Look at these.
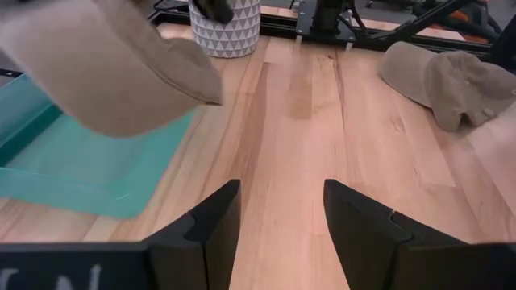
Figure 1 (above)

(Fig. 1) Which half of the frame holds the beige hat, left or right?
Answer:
right
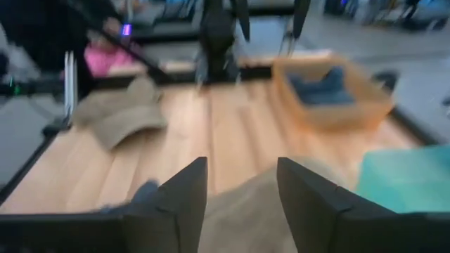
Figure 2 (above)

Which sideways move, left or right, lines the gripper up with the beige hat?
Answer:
left
